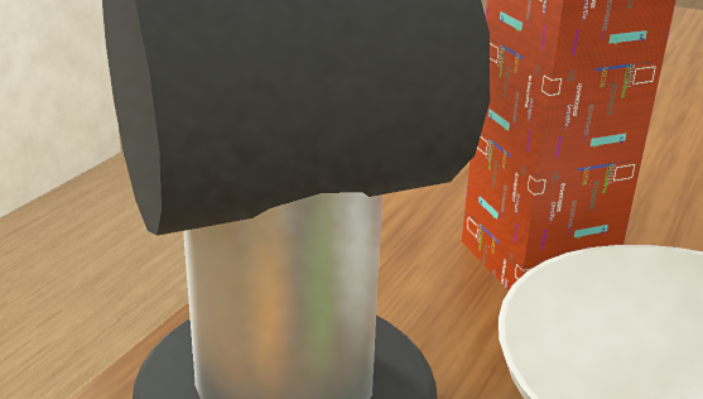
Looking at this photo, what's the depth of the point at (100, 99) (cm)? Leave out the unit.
235.6
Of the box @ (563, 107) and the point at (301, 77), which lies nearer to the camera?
point at (301, 77)
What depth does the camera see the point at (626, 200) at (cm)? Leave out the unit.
50.9
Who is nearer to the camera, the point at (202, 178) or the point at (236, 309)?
point at (202, 178)
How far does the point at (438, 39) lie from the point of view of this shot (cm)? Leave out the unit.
28.5
